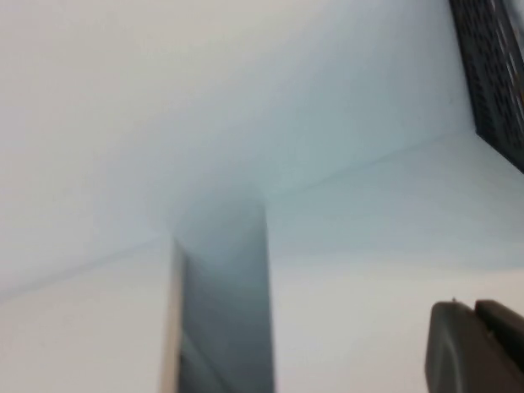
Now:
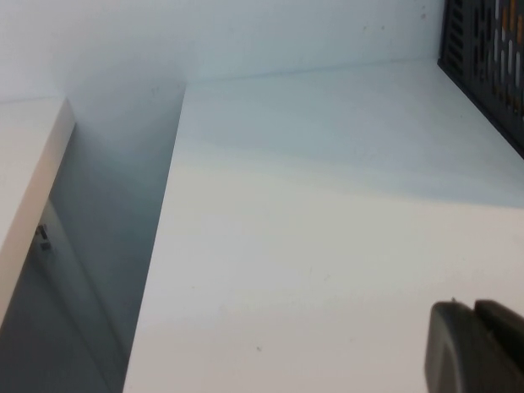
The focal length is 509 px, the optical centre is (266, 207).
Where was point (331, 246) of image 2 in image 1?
[421, 333]
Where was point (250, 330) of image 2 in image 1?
out of view
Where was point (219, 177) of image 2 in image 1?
[312, 285]
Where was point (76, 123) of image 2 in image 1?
[184, 254]
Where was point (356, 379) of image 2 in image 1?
out of view
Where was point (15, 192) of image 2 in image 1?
[159, 332]
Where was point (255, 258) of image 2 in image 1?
[360, 356]
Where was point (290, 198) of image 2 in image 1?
[375, 293]
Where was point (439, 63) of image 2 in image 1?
[477, 132]
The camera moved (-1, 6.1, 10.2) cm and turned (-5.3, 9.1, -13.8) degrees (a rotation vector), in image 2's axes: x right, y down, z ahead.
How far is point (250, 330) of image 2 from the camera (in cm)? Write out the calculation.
Match in image 1: out of view, so can't triangulate
Estimated depth ≈ 33.1 cm
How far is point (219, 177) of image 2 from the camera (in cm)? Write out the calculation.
Match in image 1: (312, 285)
Lens distortion: small
Without the rotation = (312, 285) rotated by (5.3, -9.1, 13.8) degrees = (218, 237)
Parallax in y = 237 - 177 = 60 px
Pixels from centre = 237 - 207 = 30 px
Depth = (focal length × move down - pixels from centre × move ahead) / parallax = (509 × 6.1 - 30 × 10.2) / 60 = (3104.9 - 306) / 60 = 2798.9 / 60 = 46.6 cm
